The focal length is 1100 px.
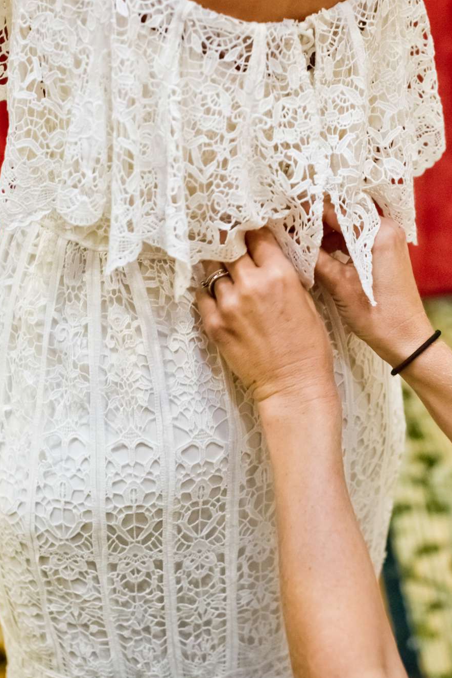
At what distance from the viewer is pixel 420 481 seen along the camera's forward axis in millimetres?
2668

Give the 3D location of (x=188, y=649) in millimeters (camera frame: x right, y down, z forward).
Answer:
(-36, 303, 1094)

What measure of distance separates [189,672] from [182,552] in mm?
142

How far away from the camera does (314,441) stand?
37.0 inches

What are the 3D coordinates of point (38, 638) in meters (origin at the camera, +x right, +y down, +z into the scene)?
(-0.18, 0.29, 1.11)

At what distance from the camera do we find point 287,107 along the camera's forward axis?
91cm

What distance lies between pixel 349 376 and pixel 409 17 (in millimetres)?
352

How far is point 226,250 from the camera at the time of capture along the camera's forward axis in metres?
0.95

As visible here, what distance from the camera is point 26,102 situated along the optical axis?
924 millimetres

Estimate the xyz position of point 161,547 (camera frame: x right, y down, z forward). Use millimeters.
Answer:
(-60, 193, 1035)

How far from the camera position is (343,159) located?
3.13ft

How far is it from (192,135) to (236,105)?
0.04 meters

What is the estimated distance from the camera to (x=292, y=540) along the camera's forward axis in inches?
36.0

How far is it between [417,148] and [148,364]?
0.35 m

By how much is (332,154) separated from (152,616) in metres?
0.47

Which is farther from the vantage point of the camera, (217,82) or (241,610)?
(241,610)

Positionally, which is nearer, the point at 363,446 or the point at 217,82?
the point at 217,82

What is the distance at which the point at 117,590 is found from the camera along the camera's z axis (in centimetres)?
105

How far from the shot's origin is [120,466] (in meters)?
1.00

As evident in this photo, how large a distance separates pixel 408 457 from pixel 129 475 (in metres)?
1.85
